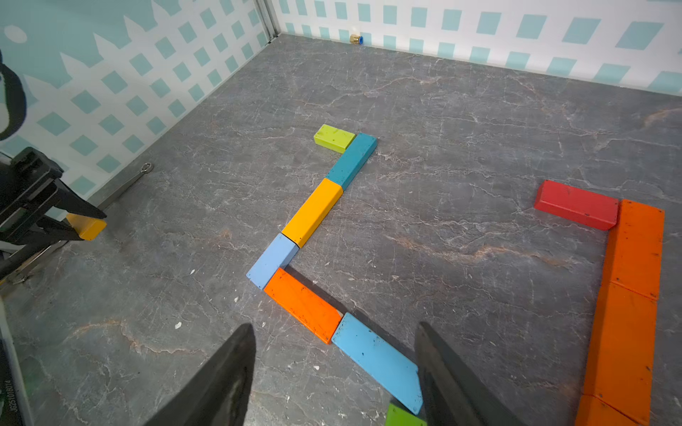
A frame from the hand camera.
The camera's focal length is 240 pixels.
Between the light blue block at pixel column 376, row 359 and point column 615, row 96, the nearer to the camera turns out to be the light blue block at pixel column 376, row 359.
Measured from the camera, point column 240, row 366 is 3 inches away.
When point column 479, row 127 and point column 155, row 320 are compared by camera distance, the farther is point column 479, row 127.
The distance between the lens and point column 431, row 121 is 14 inches.
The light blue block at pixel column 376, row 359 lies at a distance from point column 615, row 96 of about 17 inches.
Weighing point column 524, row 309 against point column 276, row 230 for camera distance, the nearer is point column 524, row 309.
